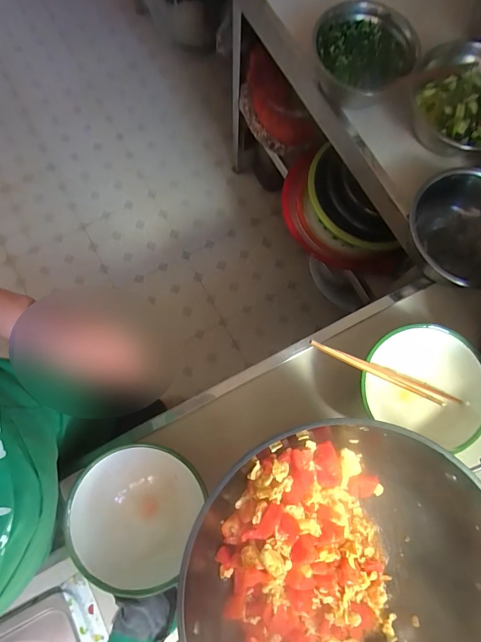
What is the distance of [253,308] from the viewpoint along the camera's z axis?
52.92 inches

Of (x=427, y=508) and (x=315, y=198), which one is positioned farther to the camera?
(x=315, y=198)

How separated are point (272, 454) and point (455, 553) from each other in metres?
0.241

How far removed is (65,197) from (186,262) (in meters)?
0.550

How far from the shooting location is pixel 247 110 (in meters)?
1.155

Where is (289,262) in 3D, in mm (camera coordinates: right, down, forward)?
(194, -223, 1404)

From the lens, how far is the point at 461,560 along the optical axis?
14.96 inches

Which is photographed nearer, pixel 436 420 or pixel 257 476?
pixel 257 476

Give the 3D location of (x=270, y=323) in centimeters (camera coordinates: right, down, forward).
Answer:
(11.3, 1.8, 132.7)

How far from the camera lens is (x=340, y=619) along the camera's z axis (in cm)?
37.9

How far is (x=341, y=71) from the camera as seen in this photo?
2.448ft

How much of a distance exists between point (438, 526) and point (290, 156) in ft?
3.296

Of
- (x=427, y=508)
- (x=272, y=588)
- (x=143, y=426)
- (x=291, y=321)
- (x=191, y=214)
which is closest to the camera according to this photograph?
(x=272, y=588)

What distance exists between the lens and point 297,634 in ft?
1.231

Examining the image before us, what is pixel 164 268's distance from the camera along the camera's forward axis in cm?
142.7

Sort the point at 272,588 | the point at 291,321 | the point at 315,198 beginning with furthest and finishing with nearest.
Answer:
the point at 291,321 > the point at 315,198 > the point at 272,588

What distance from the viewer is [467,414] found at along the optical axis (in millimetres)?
522

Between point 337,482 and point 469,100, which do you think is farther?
point 469,100

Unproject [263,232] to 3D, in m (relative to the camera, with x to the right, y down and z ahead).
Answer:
(0.094, -0.348, 1.462)

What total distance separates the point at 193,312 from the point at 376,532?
3.452ft

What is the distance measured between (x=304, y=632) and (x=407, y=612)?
13.2 cm

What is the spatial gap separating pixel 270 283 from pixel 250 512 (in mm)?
1065

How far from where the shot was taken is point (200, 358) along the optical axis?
129.1 centimetres
